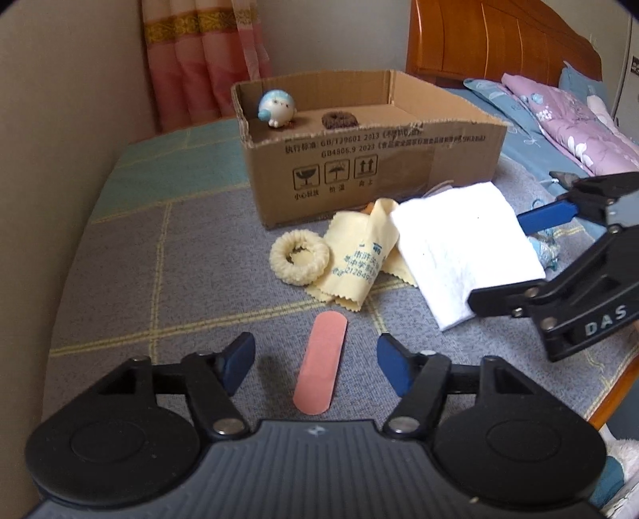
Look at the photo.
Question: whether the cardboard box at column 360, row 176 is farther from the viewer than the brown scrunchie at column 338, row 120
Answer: no

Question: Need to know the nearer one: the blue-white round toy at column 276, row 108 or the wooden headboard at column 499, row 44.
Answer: Looks like the blue-white round toy.

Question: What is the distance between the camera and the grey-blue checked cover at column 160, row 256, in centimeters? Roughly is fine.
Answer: The depth is 22 cm.

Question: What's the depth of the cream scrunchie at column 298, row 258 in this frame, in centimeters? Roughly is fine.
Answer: Maybe 21 cm.

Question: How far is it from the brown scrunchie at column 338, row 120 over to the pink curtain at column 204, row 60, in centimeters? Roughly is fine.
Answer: Around 51 cm, point to point.

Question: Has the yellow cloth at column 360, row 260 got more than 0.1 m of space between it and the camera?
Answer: yes

